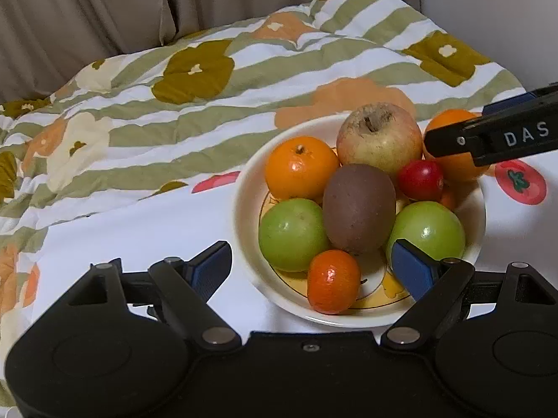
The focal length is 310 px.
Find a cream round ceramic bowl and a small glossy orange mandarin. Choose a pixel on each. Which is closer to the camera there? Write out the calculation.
Cream round ceramic bowl: pixel (248, 220), depth: about 24.5 cm
Small glossy orange mandarin: pixel (334, 281), depth: about 17.0 cm
Comparison: 17.0 < 24.5
Answer: small glossy orange mandarin
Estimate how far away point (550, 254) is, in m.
0.20
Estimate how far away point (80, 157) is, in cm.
64.3
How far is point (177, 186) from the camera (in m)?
0.57
